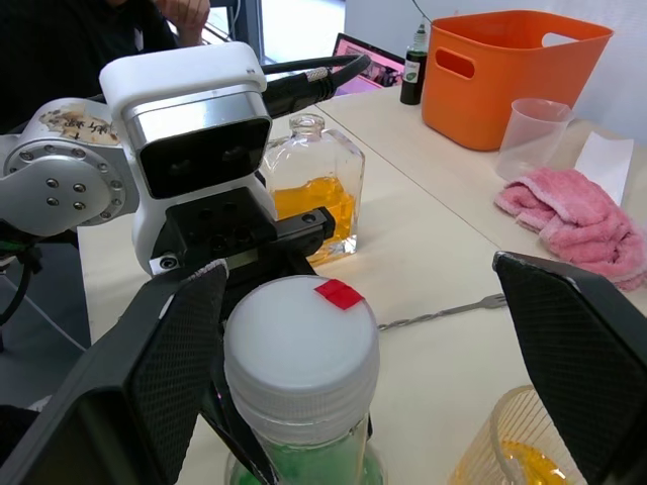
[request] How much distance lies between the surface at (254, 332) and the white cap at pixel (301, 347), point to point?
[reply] About 12 millimetres.
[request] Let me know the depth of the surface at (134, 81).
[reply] I'd say 106 millimetres.
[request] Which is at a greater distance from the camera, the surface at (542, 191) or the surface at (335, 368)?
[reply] The surface at (542, 191), by depth.
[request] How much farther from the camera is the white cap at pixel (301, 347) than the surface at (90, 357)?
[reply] Close to 30 millimetres.
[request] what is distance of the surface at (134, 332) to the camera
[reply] Estimated at 63 millimetres.
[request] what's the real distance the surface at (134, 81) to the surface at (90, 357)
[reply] I get 78 millimetres.
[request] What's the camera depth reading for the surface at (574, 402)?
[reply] Depth: 71 millimetres.
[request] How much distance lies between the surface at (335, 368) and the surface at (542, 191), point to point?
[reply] About 442 millimetres, straight-line.
